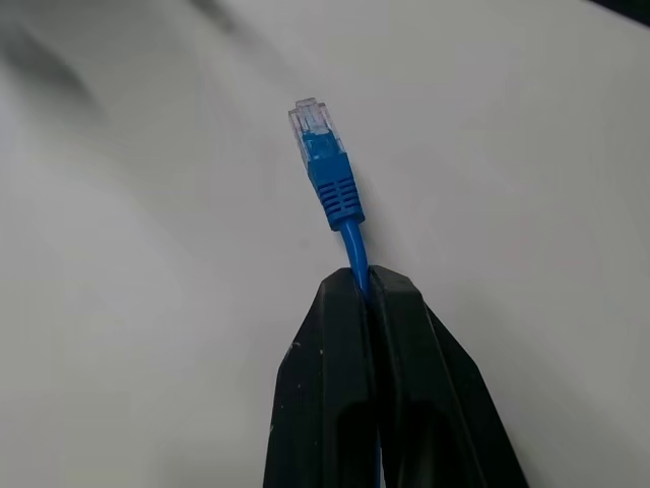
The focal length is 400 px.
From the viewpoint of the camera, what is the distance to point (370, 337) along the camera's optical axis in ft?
0.255

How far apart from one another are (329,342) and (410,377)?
1.4cm

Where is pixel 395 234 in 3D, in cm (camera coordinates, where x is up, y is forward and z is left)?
(0.3, 12.6, -2.4)

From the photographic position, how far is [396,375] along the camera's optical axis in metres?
0.063

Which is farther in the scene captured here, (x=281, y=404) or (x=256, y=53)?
(x=256, y=53)

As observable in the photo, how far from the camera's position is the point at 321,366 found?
0.210 ft

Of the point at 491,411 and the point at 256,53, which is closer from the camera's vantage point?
the point at 491,411

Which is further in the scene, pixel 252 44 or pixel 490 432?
pixel 252 44

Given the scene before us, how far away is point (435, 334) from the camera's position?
69 millimetres

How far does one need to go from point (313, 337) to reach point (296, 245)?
5.6 cm

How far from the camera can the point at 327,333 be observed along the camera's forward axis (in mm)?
68

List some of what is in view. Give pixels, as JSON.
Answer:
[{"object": "small clear-blue plastic plug", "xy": [317, 138]}, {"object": "thin bright-blue ethernet cable", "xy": [353, 244]}]

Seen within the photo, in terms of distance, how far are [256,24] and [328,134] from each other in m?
0.091

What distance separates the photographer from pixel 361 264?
9.8 centimetres

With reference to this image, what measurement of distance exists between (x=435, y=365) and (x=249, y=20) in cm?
16.9

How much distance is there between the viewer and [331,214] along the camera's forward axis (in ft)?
0.361

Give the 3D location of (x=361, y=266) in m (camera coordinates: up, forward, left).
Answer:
(-0.006, 0.097, -0.010)

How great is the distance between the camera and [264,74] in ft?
0.530
